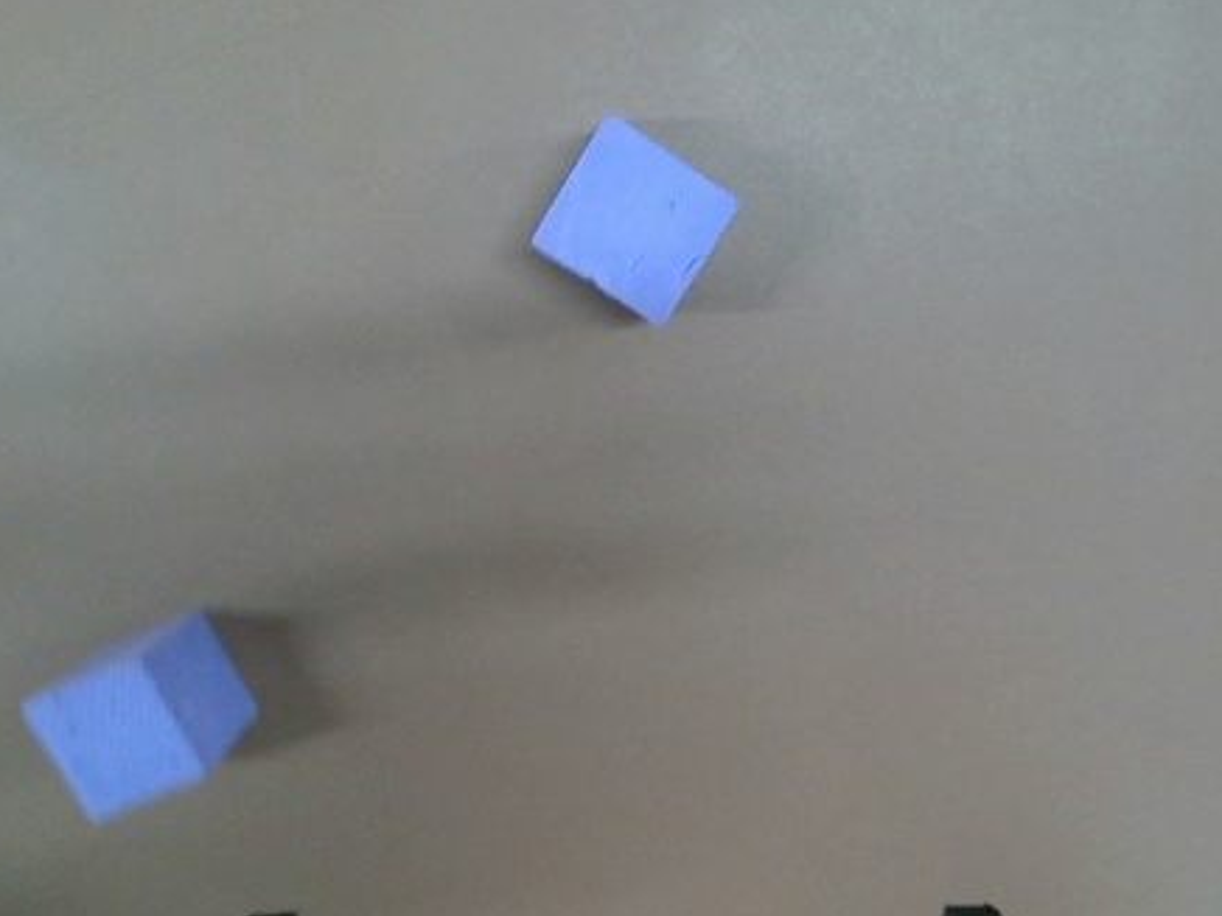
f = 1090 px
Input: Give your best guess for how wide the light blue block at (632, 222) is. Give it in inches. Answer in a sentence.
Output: Edge to edge, the light blue block at (632, 222) spans 2.4 in.
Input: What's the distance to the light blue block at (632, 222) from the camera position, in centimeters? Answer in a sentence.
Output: Relative to the camera, the light blue block at (632, 222) sits at a depth of 42.2 cm.
